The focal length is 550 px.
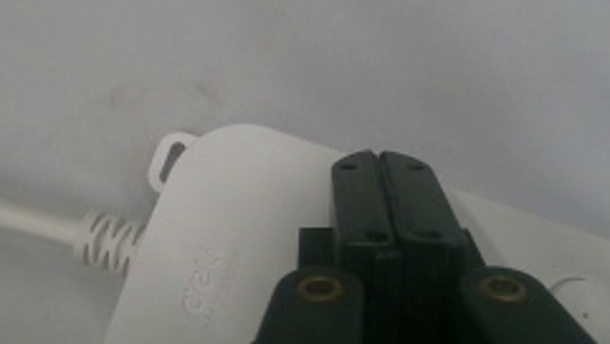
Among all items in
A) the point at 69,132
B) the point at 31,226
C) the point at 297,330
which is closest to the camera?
the point at 297,330

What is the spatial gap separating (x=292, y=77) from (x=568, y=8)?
82 millimetres

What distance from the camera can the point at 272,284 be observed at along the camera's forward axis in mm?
110

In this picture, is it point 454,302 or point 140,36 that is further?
point 140,36

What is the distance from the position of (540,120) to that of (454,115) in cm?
2.4

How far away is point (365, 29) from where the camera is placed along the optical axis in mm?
153

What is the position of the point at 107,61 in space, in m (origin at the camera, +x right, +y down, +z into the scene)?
(-0.053, -0.030, 0.150)

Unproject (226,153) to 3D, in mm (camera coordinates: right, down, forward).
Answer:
(-16, -4, 115)

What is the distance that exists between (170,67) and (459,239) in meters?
0.101

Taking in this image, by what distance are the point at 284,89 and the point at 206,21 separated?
2.9 centimetres

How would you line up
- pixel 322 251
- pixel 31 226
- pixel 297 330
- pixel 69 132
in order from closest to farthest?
pixel 297 330 → pixel 322 251 → pixel 31 226 → pixel 69 132

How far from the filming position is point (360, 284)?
0.072 m

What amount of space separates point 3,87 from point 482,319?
5.41 inches

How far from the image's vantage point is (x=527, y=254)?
112 millimetres

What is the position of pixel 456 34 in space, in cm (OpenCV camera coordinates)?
(4.3, -3.9, 15.3)

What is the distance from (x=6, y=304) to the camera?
13.7cm

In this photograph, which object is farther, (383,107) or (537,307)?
(383,107)

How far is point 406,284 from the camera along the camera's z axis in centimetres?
7.5

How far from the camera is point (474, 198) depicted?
0.363 feet

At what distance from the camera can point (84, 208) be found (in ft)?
0.468

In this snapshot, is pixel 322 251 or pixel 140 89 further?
pixel 140 89

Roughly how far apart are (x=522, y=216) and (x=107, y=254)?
0.089m

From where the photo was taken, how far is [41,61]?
0.149m
